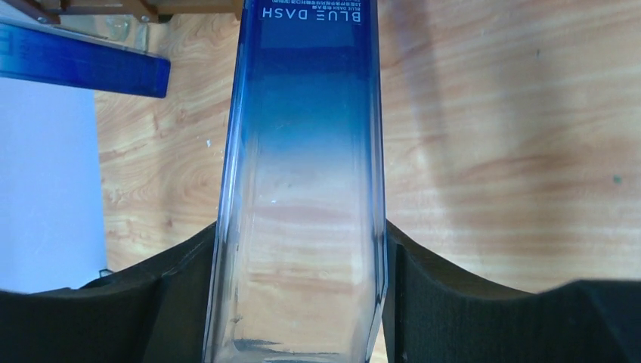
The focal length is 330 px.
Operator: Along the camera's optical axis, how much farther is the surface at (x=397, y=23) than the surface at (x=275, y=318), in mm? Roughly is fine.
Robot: 142 millimetres
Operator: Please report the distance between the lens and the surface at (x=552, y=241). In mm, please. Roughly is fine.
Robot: 188 millimetres
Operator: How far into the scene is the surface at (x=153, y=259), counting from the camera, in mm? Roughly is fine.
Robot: 92 millimetres
